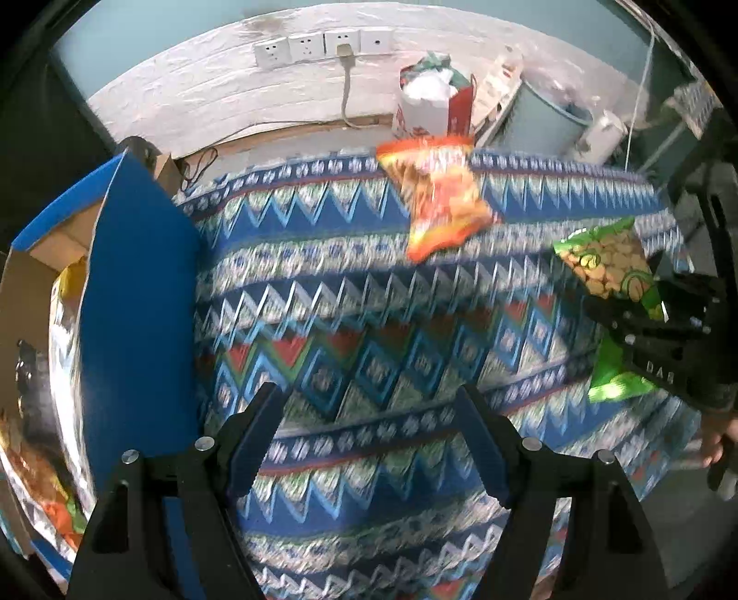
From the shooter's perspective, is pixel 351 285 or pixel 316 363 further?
pixel 351 285

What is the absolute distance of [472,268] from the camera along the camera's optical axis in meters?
0.216

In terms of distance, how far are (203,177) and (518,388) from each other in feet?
2.973

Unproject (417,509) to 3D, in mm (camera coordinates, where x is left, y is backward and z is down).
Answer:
(-35, -158, 137)

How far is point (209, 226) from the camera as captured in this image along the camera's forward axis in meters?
0.206

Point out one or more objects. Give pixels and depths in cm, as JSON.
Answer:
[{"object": "grey bin", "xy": [548, 124], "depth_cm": 51.0}, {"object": "blue-flapped cardboard box", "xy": [138, 300], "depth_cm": 12.1}, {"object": "patterned tablecloth", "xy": [322, 300], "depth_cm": 19.0}, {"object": "orange snack bag", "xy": [438, 198], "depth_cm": 17.3}]

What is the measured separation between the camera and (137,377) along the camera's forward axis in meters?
0.111

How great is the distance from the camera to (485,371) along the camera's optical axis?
0.642 feet

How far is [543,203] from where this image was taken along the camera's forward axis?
0.232 meters

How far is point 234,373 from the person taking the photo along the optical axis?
0.555 feet

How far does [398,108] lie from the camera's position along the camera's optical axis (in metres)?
0.563

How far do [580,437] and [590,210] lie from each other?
0.244 meters

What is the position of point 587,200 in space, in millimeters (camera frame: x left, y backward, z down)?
(-255, -234, -127)

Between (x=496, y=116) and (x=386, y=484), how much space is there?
85.2 cm

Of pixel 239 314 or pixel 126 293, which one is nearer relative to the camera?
pixel 126 293

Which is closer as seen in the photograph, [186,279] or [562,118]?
[186,279]

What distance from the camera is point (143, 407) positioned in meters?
0.111

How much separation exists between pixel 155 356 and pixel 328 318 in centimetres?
11.7
